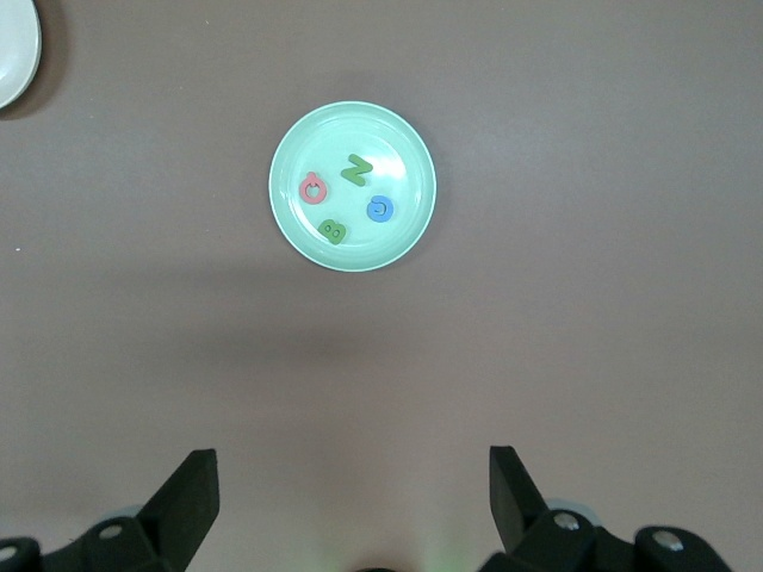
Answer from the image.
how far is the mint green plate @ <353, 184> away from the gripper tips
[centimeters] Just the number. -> 44.4
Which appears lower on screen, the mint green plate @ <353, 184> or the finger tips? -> the finger tips
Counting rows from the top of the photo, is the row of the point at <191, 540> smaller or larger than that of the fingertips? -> larger
